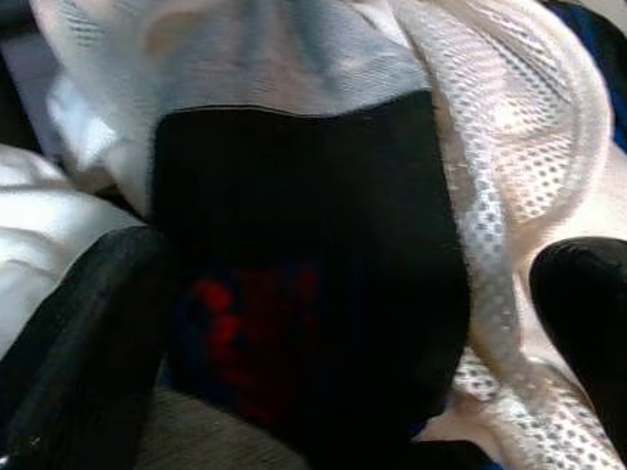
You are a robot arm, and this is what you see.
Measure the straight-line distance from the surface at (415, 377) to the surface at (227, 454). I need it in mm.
From the surface at (415, 377) to the surface at (227, 454) it is 33 mm.
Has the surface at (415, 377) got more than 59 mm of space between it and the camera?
yes
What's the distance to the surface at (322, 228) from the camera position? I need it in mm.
The range from the camera to the surface at (322, 228) is 103 mm.
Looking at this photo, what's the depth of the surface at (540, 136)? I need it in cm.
Looking through the camera, the surface at (540, 136) is about 11.8 cm away.
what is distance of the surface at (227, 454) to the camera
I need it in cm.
Measured from the camera, the surface at (227, 454) is 8.9 cm away.
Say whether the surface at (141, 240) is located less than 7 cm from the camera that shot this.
no
